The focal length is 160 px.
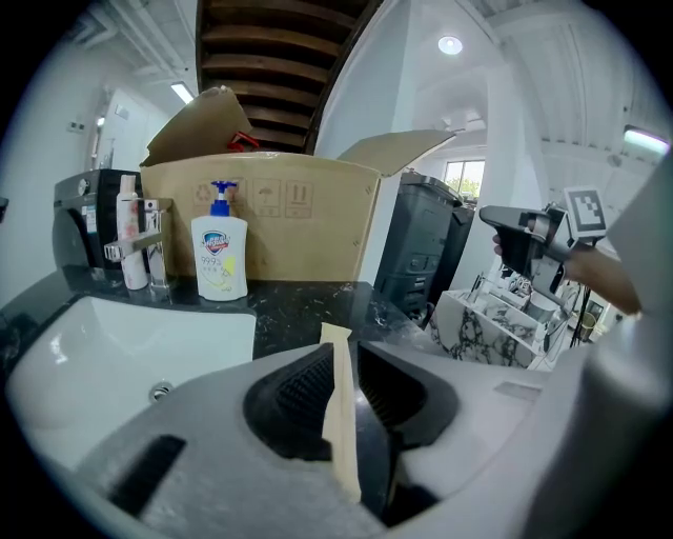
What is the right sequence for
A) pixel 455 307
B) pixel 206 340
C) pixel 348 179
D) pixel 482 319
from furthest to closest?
pixel 455 307, pixel 482 319, pixel 348 179, pixel 206 340

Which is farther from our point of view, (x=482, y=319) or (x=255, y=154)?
(x=482, y=319)

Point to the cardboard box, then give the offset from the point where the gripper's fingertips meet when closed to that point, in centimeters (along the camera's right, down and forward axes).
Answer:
(283, 227), offset (-12.1, -13.2, 19.0)

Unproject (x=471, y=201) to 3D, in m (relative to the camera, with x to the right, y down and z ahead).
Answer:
(4.629, -2.328, 4.419)

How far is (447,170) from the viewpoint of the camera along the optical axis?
477.5 centimetres

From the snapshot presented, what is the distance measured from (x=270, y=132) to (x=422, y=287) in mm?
2231

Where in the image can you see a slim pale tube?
(128, 219)

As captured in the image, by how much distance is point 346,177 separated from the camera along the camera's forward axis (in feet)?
0.929

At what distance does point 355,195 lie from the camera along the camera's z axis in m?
0.307

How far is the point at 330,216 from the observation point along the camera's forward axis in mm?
317

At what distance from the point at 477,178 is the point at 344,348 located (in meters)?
6.967

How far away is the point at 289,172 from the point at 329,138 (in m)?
1.434

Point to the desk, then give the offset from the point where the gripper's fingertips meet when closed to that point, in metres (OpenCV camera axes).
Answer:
(306, 306), offset (-0.071, 0.021, 0.180)

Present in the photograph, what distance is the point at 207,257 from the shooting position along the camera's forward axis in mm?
207

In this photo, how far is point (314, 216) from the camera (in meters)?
0.307

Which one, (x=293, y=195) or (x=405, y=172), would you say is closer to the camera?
(x=293, y=195)

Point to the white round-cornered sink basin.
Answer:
(106, 338)

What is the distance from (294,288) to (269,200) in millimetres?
189

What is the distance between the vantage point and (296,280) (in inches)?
14.74

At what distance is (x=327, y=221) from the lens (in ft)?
1.055

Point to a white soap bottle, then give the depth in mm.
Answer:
(218, 259), 216 mm

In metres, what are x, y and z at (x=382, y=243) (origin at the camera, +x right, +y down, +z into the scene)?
(0.186, -0.105, 0.684)
